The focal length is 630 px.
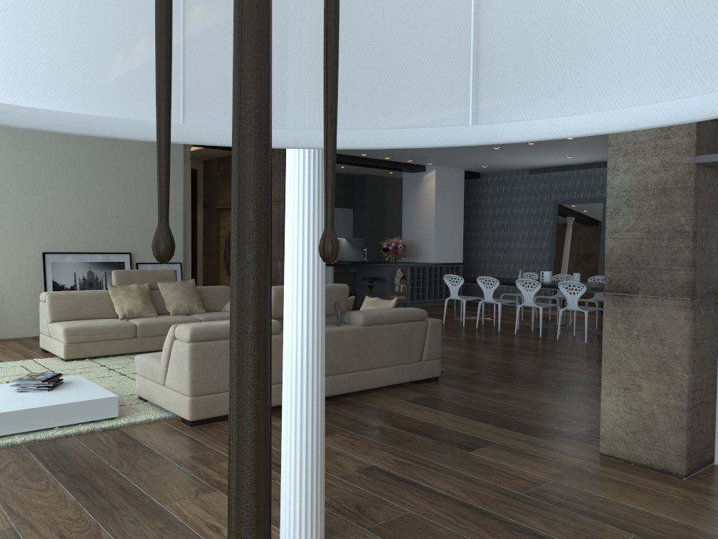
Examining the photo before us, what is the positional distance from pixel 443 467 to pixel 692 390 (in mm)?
1448

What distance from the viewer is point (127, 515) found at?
2.95m

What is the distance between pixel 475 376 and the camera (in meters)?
6.24

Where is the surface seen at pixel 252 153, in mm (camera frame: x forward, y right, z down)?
(250, -42, -46)

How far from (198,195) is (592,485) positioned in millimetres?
10982

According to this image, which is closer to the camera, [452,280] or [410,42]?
[410,42]

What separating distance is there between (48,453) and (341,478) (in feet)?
5.93

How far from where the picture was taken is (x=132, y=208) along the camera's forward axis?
9.21 meters

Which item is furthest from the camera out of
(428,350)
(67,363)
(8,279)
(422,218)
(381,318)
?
(422,218)

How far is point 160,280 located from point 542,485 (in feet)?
19.2

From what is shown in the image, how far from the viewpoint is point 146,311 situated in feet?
24.5

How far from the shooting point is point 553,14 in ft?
1.74

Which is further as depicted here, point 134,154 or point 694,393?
point 134,154

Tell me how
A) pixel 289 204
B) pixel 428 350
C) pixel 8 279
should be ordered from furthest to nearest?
pixel 8 279, pixel 428 350, pixel 289 204

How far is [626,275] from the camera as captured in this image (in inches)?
147

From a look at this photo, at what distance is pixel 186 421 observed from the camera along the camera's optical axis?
174 inches

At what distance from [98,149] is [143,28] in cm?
912

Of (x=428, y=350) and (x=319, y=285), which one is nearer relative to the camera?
(x=319, y=285)

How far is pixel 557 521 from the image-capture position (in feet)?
9.63

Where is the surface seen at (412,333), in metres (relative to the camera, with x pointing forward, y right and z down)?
(5.71, 0.48, 0.58)

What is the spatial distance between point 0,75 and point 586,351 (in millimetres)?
8067

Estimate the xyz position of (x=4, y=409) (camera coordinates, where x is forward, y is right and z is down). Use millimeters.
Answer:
(4073, -2287, 905)

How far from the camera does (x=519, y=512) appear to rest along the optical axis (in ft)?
9.95
